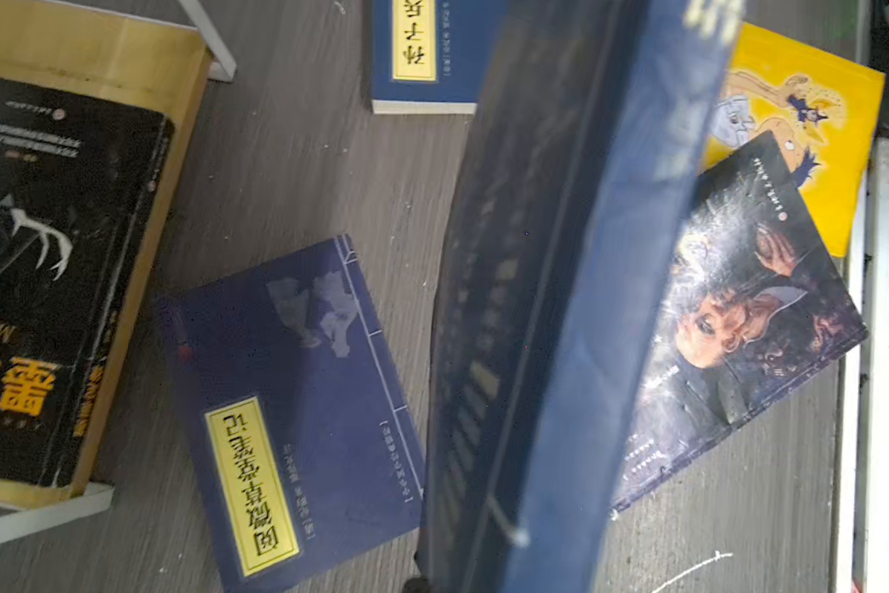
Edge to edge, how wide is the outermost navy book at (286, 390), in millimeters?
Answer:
129 millimeters
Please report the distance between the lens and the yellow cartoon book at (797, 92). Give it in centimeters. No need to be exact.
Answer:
36 centimeters
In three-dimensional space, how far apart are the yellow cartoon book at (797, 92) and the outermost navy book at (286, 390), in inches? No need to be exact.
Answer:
16 inches
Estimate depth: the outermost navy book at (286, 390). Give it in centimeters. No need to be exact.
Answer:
32 centimeters
